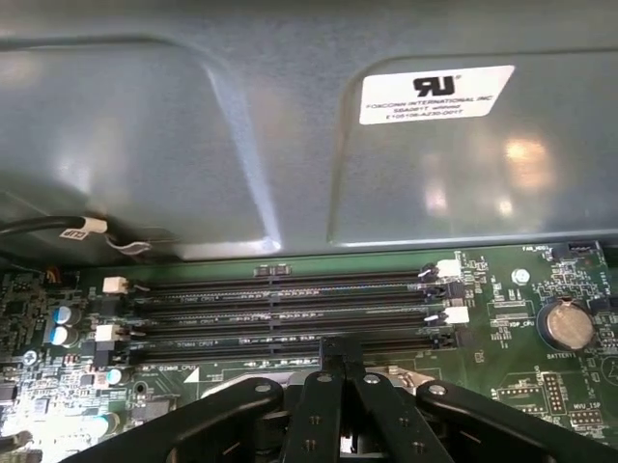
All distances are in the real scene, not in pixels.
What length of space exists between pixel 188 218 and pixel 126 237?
3.4 cm

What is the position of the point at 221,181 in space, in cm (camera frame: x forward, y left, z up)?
(12.1, 2.8, 1.7)

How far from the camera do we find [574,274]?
181mm

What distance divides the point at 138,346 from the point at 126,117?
11.6cm

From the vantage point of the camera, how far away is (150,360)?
17.0cm

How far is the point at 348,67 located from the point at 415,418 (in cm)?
8.0

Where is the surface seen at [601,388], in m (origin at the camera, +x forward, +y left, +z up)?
(0.165, -0.127, -0.067)

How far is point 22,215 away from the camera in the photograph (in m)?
0.130

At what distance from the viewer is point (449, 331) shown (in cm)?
15.8

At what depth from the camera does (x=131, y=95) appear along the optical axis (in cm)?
8.1

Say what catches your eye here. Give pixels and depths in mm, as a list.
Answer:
- coin battery (565, 324): 167 mm

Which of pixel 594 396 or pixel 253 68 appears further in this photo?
pixel 594 396

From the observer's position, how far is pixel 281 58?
0.226 ft

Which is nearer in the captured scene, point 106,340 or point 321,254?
point 106,340

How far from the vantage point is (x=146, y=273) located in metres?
0.183

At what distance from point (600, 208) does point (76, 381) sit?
9.26 inches

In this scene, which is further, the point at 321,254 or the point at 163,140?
the point at 321,254

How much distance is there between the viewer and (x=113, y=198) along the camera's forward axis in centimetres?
12.7
